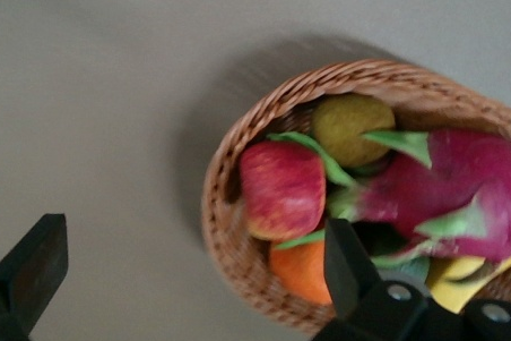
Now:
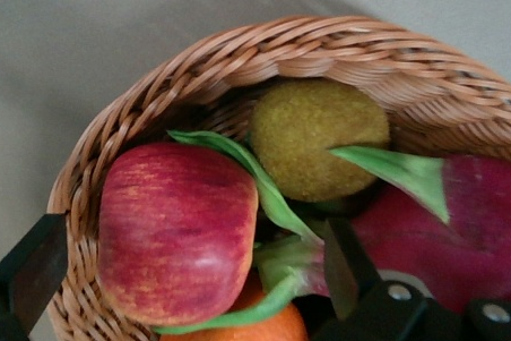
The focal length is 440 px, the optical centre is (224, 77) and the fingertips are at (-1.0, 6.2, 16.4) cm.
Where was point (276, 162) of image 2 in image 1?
[330, 145]
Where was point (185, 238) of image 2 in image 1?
[292, 189]
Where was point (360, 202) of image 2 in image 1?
[382, 163]
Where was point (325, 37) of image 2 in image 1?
[351, 73]
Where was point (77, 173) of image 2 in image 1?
[220, 164]
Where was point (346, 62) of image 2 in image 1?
[365, 85]
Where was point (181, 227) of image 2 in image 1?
[289, 183]
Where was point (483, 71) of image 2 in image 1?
[445, 81]
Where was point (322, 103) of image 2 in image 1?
[353, 108]
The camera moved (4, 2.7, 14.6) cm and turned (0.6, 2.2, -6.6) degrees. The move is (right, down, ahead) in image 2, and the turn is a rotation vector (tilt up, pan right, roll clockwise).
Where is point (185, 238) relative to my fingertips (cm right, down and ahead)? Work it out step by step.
In image 1: (292, 189)
Lens distortion: small
Corrected for the turn = (292, 189) rotated by (-0.6, -2.2, 6.6) degrees = (261, 199)
Shift in x = 261 - 185 = 76 px
Pixels from centre = 261 - 224 = 37 px
Depth = (focal length * move right - pixels from centre * move ahead) / shift = (440 * 4 - 37 * 14.6) / 76 = (1760 - 540.2) / 76 = 1219.8 / 76 = 16.1 cm
Right of the camera = (x - centre x) * depth / focal length = (185 - 224) * 16.1 / 440 = -1.4 cm
Down from the camera = (y - centre y) * depth / focal length = (238 - 77) * 16.1 / 440 = 5.9 cm
Offset = (right, down, depth) - fingertips = (-1.4, 5.9, 16.1) - (-1.0, 6.2, 16.4) = (-0.4, -0.3, -0.3) cm
Between the fingers? yes
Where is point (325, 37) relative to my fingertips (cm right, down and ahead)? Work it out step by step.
In image 1: (351, 73)
Lens distortion: small
Corrected for the turn = (351, 73) rotated by (-0.6, -2.2, 6.6) degrees = (332, 91)
Shift in y = 91 - 37 = 54 px
Pixels from centre = 91 - 77 = 14 px
Depth = (focal length * move down - pixels from centre * move ahead) / shift = (440 * 2.7 - 14 * 14.6) / 54 = (1188 - 204.4) / 54 = 983.6 / 54 = 18.2 cm
Right of the camera = (x - centre x) * depth / focal length = (325 - 224) * 18.2 / 440 = 4.2 cm
Down from the camera = (y - centre y) * depth / focal length = (37 - 77) * 18.2 / 440 = -1.7 cm
Offset = (right, down, depth) - fingertips = (4.2, -1.7, 18.2) - (-1.0, 6.2, 16.4) = (5.2, -7.9, 1.8) cm
Between the fingers? no
